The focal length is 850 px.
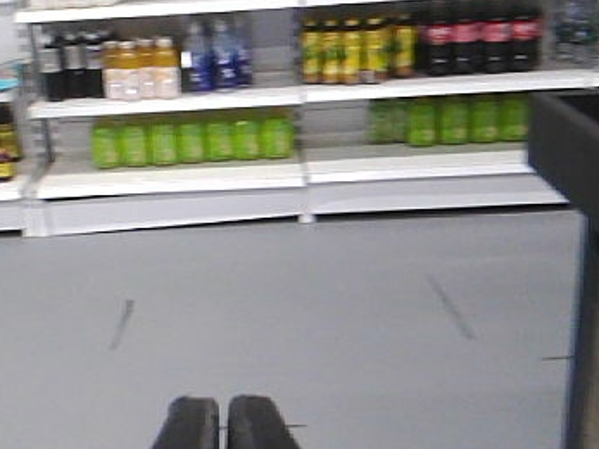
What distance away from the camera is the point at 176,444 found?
102 mm

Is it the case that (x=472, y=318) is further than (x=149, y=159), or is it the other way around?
(x=149, y=159)

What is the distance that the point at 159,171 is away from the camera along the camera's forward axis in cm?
290.7

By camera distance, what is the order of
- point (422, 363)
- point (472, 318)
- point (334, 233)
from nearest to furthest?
point (422, 363) → point (472, 318) → point (334, 233)

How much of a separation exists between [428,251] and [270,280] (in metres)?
0.508

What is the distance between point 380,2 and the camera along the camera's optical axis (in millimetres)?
2947

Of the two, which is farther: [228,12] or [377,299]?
[228,12]

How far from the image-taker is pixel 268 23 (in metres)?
3.002

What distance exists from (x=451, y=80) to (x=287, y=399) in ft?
4.675

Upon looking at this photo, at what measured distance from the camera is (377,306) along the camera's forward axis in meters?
2.266

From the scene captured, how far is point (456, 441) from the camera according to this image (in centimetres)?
170.3

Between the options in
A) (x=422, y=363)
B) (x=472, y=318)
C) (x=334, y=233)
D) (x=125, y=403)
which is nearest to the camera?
(x=125, y=403)

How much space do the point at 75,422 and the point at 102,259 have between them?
894 millimetres

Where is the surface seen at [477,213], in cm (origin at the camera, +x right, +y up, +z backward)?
(58.4, 3.5, -290.0)

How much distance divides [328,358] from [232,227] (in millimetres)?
915

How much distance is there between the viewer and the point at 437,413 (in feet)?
5.886

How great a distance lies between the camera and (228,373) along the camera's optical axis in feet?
6.394

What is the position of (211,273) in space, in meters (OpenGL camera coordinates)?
(-0.259, -0.146, -2.475)

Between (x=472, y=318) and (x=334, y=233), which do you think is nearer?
(x=472, y=318)

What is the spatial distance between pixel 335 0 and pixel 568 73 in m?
0.807

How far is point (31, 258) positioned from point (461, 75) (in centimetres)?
152.6

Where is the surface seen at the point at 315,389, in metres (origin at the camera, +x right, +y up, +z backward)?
(0.033, -0.366, -1.883)

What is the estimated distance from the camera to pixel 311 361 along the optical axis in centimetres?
199.5
